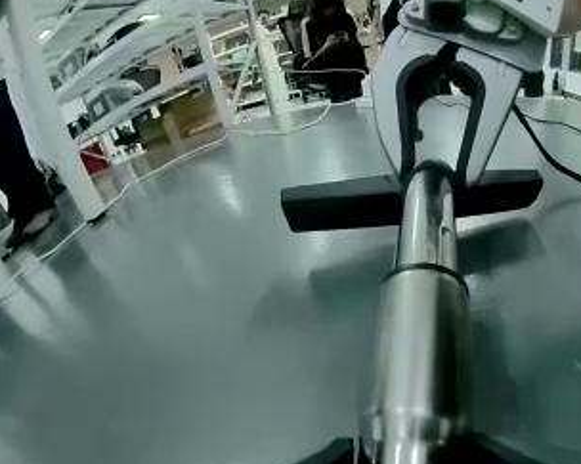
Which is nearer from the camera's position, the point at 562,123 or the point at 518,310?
the point at 518,310

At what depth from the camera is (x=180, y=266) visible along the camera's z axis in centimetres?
41.2

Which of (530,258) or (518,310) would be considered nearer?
(518,310)

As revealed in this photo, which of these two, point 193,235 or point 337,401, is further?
point 193,235

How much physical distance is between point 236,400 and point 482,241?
0.272 metres

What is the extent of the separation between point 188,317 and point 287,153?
0.535 m

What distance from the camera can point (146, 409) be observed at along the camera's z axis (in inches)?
8.64

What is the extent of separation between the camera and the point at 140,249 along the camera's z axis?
528 mm

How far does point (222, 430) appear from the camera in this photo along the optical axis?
0.179m

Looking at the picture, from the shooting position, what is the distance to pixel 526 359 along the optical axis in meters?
0.134

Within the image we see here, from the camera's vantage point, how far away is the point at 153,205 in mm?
749

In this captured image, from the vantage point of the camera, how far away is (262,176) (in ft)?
2.094

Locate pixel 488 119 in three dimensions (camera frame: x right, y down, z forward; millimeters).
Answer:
(128, -86, 169)

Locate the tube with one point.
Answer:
[423,316]

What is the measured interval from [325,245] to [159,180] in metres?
0.835

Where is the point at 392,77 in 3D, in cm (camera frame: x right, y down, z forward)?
(6.7, -11.9, 20.3)

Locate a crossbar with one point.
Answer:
(354, 205)

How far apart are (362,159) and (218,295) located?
1.287 feet

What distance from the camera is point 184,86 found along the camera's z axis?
197.2 cm
